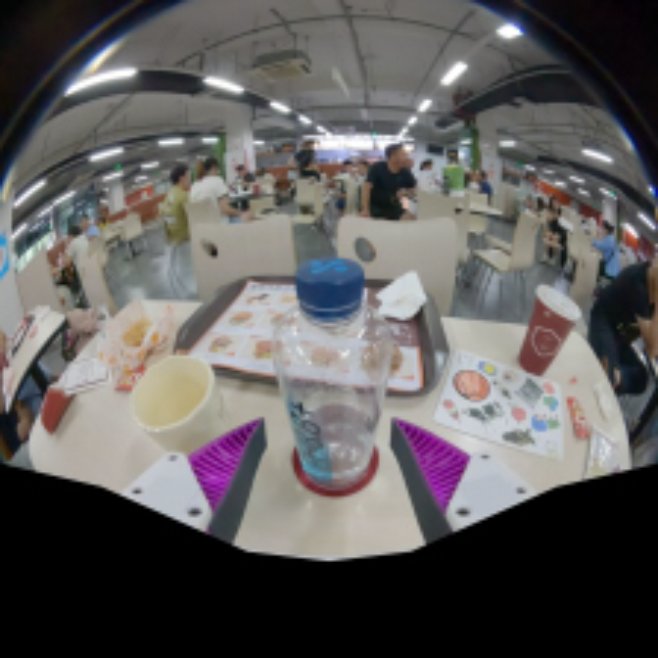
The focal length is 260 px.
From the camera, how far is the blue cap (inches)? If it isn't there, say "n/a".

4.0 in

What is the depth value of the spot at (195, 145) (inches)?

199.8 in

what depth is the spot at (218, 430) at
Use inches.

8.0 in

Where in the image do you see a patterned sheet, and how far from the camera (in inches)? If it isn't there, say "n/a".

(494, 403), 11.0 in

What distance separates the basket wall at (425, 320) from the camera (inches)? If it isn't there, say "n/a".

n/a

Between the white napkin at (403, 295) and the spot at (183, 289), what's closest to the camera? If it isn't there, say "n/a".

the white napkin at (403, 295)

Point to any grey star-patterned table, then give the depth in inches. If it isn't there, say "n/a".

n/a

